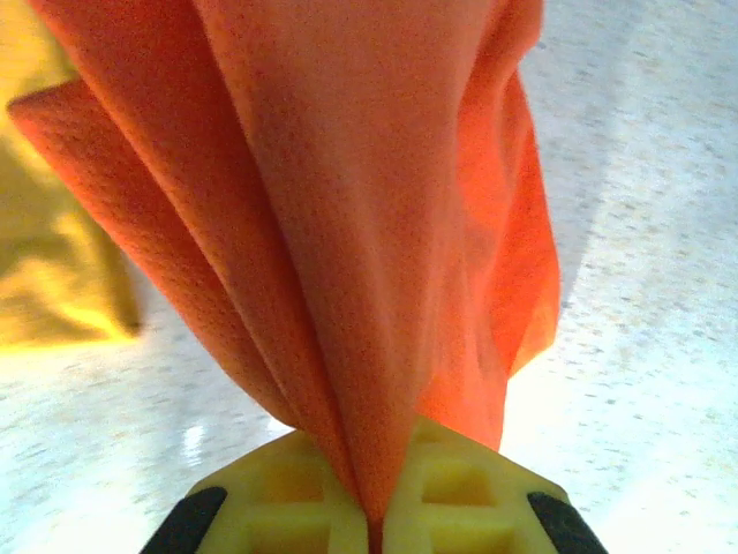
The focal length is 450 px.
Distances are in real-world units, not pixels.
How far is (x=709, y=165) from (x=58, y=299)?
351 millimetres

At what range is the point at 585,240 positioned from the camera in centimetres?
25.7

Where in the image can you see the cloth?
[381,208]

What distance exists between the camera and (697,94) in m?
0.252

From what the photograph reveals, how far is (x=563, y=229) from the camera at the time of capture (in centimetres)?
25.3

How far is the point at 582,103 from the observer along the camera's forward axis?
0.794 ft

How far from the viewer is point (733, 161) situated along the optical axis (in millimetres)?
263

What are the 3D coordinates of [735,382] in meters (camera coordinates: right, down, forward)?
(0.242, 0.070, 0.294)

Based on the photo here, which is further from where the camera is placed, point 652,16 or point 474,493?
point 652,16

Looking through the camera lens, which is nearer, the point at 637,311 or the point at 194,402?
the point at 194,402

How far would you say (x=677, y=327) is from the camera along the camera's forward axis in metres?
0.278

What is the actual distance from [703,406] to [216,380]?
12.16 inches

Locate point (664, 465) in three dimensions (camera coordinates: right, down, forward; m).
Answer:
(0.198, 0.126, 0.297)

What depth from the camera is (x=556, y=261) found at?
250 millimetres

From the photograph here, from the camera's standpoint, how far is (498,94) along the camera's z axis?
0.205 meters

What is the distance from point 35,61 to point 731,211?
1.207ft

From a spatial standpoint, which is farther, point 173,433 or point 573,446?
point 573,446

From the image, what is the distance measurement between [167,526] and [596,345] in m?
0.271
